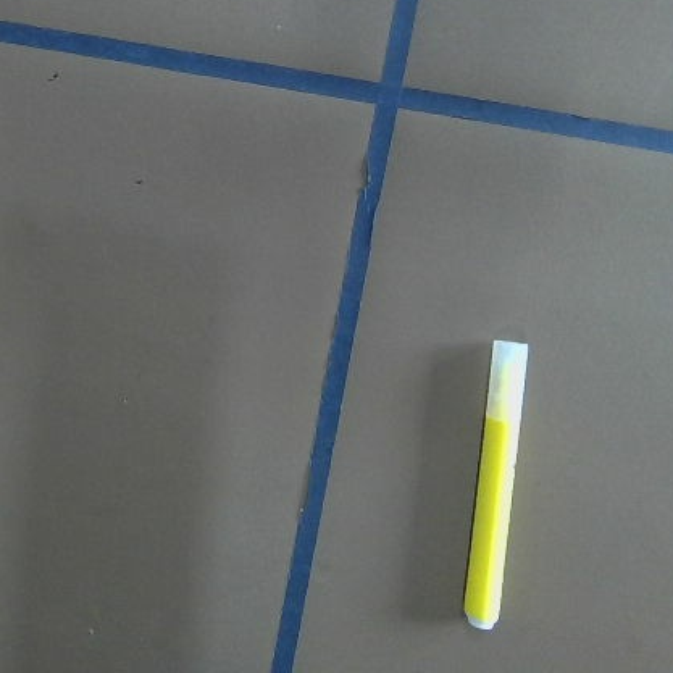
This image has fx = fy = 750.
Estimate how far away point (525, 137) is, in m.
0.349
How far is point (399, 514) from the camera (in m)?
0.356
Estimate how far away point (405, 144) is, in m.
0.352
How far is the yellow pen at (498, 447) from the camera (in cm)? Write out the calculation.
True size ≈ 13.4 cm
Edge pixels: (479, 628), (510, 342)
Size in the image = √((510 - 479)² + (628 - 342)²) = 288 px
Depth = focal length × true size / size in the image = 750 × 13.4 / 288 = 34.9 cm
